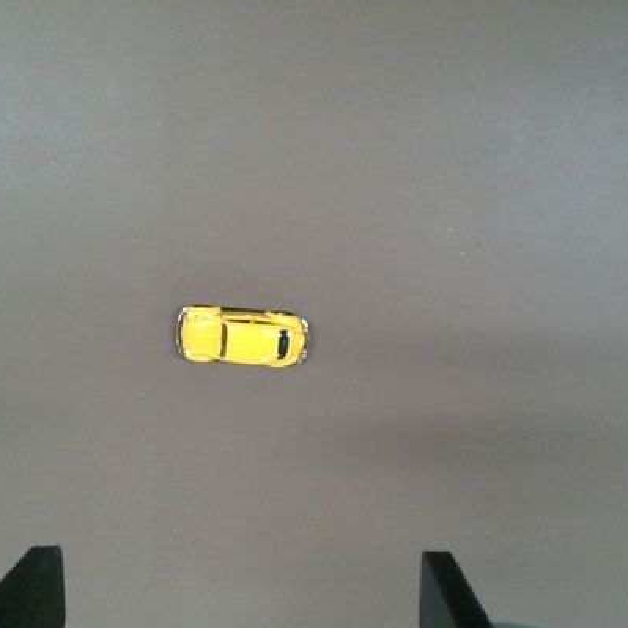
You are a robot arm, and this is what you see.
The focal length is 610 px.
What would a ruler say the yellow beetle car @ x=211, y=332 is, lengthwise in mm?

Roughly 112 mm.

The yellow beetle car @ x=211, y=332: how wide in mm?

Roughly 46 mm.

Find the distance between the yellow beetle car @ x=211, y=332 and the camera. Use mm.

Roughly 503 mm.

